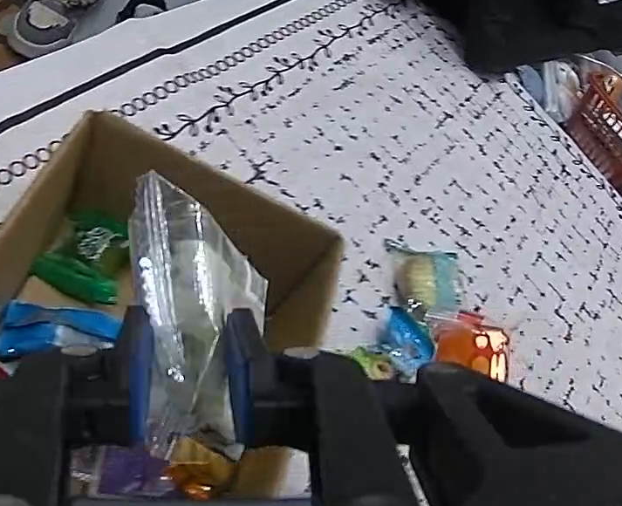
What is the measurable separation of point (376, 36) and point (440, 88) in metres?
0.083

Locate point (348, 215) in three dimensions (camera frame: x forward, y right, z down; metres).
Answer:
(0.490, 0.028, -0.028)

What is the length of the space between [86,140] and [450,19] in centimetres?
49.9

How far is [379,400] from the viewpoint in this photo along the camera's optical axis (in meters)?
0.093

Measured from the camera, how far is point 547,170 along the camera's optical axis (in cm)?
65.3

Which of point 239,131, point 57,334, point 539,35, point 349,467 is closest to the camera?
point 349,467

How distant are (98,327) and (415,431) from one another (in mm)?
260

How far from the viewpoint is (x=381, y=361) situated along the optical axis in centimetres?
41.5

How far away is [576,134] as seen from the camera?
0.745 metres

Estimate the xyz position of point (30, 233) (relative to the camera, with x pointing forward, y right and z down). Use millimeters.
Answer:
(303, -139, -8)

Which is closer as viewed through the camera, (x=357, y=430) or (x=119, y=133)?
(x=357, y=430)

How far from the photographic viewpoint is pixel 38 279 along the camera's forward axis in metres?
0.345

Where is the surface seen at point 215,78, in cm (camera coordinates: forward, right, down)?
(50.0, -7.4, -13.8)

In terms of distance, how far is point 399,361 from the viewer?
1.368ft

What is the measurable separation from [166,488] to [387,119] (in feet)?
1.268

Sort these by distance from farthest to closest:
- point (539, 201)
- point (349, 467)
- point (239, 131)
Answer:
1. point (539, 201)
2. point (239, 131)
3. point (349, 467)

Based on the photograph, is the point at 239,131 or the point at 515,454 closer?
the point at 515,454

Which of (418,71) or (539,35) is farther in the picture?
(539,35)

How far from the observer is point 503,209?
58.0 cm

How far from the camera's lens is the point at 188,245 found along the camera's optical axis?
151 millimetres

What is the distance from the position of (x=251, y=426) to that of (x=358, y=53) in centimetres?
54.1

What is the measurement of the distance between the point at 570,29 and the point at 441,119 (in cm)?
31.1

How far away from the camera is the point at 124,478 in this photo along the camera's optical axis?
11.24 inches
